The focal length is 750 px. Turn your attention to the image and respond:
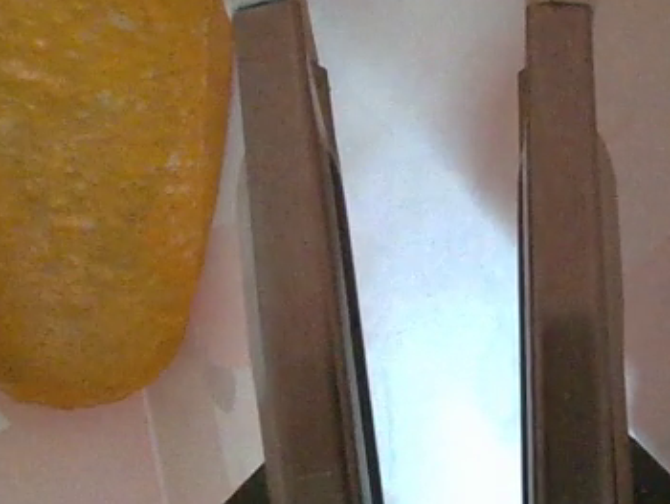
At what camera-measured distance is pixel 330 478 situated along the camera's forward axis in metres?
0.078

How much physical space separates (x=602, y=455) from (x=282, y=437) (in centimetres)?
3.3

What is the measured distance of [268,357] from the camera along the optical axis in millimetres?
80

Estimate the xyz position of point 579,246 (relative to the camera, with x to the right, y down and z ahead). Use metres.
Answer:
(0.026, -0.001, 0.077)

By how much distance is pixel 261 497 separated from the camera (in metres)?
0.084

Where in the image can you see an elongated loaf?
(52, 64)

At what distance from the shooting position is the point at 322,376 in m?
0.080

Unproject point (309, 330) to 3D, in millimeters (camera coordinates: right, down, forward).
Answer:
(-2, 8, 81)

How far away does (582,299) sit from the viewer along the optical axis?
7.6 centimetres

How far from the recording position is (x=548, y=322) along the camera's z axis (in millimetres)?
77

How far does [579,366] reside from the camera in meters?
0.076

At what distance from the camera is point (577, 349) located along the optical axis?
0.076 meters
